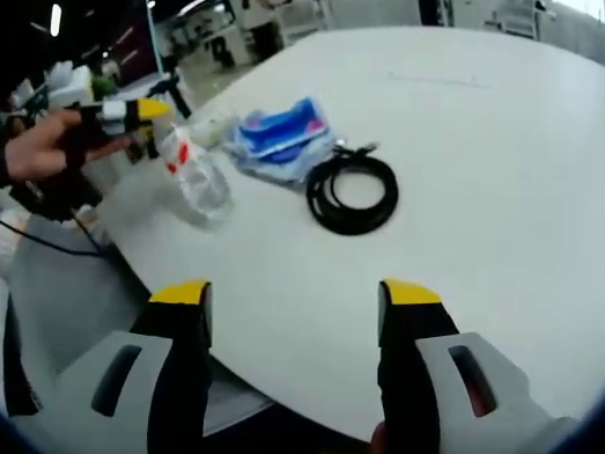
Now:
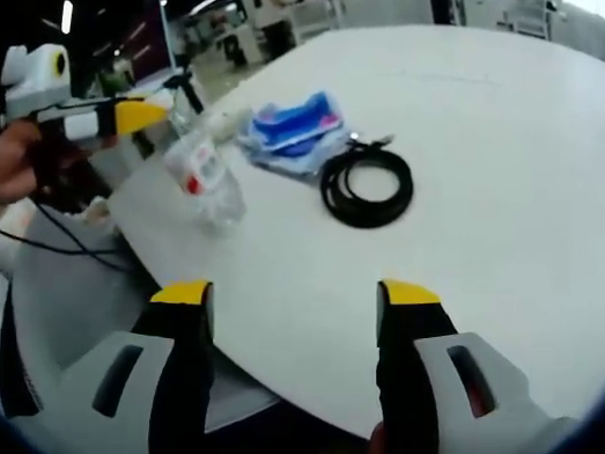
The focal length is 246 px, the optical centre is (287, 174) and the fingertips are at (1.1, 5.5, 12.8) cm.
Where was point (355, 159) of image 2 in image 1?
[341, 166]
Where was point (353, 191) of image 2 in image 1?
[339, 199]
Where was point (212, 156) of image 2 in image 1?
[202, 161]
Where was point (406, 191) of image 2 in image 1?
[391, 198]
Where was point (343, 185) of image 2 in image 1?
[329, 193]
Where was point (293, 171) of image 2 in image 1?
[279, 179]
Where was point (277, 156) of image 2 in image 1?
[263, 163]
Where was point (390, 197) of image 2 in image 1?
[375, 204]
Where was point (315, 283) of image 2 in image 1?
[304, 289]
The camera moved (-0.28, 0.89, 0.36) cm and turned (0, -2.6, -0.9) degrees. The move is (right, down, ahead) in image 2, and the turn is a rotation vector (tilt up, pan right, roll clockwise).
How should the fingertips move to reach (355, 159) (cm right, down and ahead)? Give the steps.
Same point in image 1: (341, 166)
Lens distortion: small
Without the rotation = (341, 166) rotated by (0, 2.6, 0.9) degrees = (353, 167)
Disparity in y = 167 − 159 = 8 px, too small to triangulate
Depth by eye ≈ 29.2 cm
Right of the camera ≈ 8.3 cm
Down from the camera ≈ -1.8 cm
Offset = (right, down, depth) − fingertips = (8.3, -1.8, 29.2) − (1.1, 5.5, 12.8) = (7.2, -7.3, 16.4) cm
Between the fingers? no
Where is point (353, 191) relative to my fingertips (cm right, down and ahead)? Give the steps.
Same point in image 1: (339, 199)
Lens distortion: small
Without the rotation = (339, 199) rotated by (0, 2.6, 0.9) degrees = (350, 200)
Disparity in y = 200 − 191 = 9 px, too small to triangulate
Depth by eye ≈ 27.2 cm
Right of the camera ≈ 7.5 cm
Down from the camera ≈ 2.0 cm
Offset = (right, down, depth) − fingertips = (7.5, 2.0, 27.2) − (1.1, 5.5, 12.8) = (6.4, -3.5, 14.4) cm
Between the fingers? no
